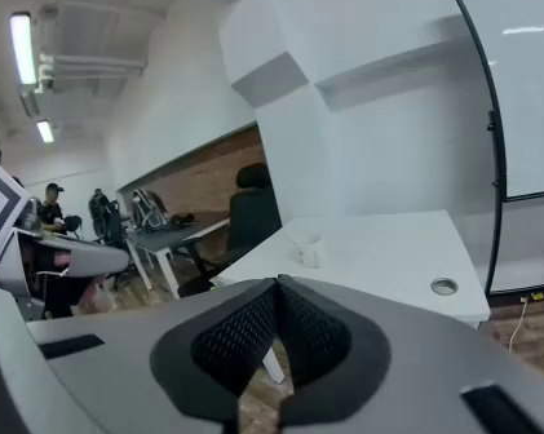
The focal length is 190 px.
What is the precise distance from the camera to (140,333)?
57mm

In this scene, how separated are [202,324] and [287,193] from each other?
1043 millimetres

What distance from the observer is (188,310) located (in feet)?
0.243

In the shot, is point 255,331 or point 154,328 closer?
point 154,328

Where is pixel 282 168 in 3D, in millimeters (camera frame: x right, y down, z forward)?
(58, -267, 1054)

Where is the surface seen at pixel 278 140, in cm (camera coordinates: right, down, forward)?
(3.5, -41.6, 100.2)

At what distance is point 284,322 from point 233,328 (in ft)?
0.116

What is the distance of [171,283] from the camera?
1.348 metres

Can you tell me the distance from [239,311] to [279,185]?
3.435 feet

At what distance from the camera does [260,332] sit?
0.302 feet

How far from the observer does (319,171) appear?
93.8cm

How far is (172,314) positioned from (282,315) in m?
0.057

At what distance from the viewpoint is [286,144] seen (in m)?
0.986

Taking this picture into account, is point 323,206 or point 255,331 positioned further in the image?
point 323,206

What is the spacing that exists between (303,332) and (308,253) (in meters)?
0.523

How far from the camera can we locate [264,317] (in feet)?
0.311

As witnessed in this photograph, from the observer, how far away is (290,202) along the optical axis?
1.101 metres

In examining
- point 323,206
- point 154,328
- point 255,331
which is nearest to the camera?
point 154,328

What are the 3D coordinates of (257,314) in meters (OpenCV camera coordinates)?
(-0.007, 0.046, 0.090)

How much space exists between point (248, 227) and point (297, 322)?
1260 millimetres

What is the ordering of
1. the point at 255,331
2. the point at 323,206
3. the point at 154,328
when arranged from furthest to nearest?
the point at 323,206 → the point at 255,331 → the point at 154,328

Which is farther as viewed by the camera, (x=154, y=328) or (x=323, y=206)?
(x=323, y=206)

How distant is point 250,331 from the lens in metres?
0.085
